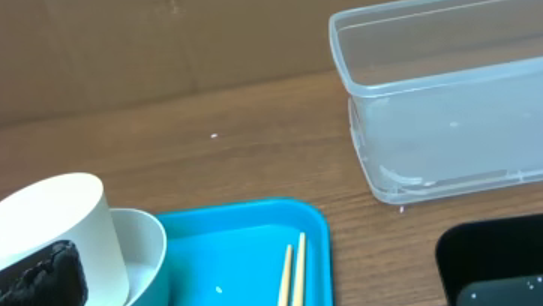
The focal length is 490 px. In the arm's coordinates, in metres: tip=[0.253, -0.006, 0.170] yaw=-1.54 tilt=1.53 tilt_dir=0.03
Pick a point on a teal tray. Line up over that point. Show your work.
Teal tray: pixel (230, 239)
Going straight down, the gripper lands: below the image
Offset right in the image ≈ -0.098 m
Offset up in the image ≈ 0.211 m
Image right, in the arm's axes = (cos(yaw), sin(yaw)) = (cos(-1.54), sin(-1.54)) = (0.031, -1.000)
Image up, in the arm's axes = (-sin(yaw), cos(yaw)) = (1.000, 0.031)
Move = offset right × image right + offset up × image up = -0.098 × (0.031, -1.000) + 0.211 × (1.000, 0.031) = (0.208, 0.105) m
Goal = tip + move = (0.253, -0.006) + (0.208, 0.105) = (0.461, 0.099) m
Length of the move = √(0.208² + 0.105²) = 0.233 m
Already lined up (within 0.02 m)? 0.233 ≥ 0.02, so no
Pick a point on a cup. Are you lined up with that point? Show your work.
Cup: pixel (56, 210)
Going straight down, the gripper lands: below the image
Offset right in the image ≈ -0.174 m
Offset up in the image ≈ 0.156 m
Image right, in the arm's axes = (cos(yaw), sin(yaw)) = (cos(-1.54), sin(-1.54)) = (0.031, -1.000)
Image up, in the arm's axes = (-sin(yaw), cos(yaw)) = (1.000, 0.031)
Move = offset right × image right + offset up × image up = -0.174 × (0.031, -1.000) + 0.156 × (1.000, 0.031) = (0.151, 0.179) m
Goal = tip + move = (0.253, -0.006) + (0.151, 0.179) = (0.404, 0.173) m
Length of the move = √(0.151² + 0.179²) = 0.234 m
Lined up (within 0.02 m)? 0.234 ≥ 0.02, so no
